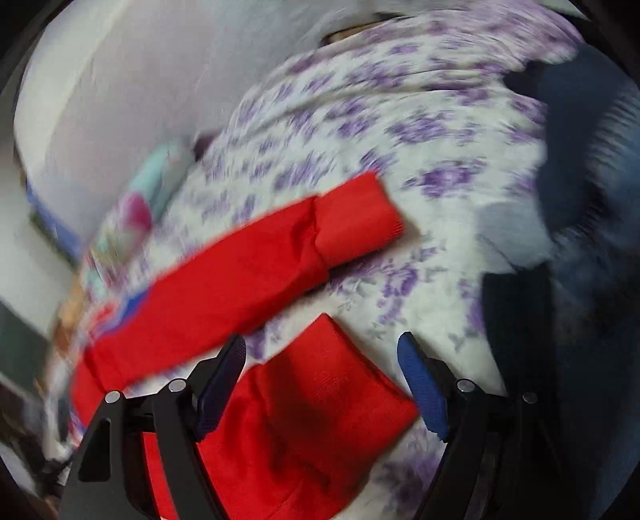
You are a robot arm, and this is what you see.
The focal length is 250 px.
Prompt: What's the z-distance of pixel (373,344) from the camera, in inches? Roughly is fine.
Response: 5 inches, roughly.

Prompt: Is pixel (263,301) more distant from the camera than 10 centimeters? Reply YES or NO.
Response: YES

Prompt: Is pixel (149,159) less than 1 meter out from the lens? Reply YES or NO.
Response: YES

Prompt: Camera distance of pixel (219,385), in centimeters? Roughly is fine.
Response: Roughly 8 centimeters from the viewpoint.

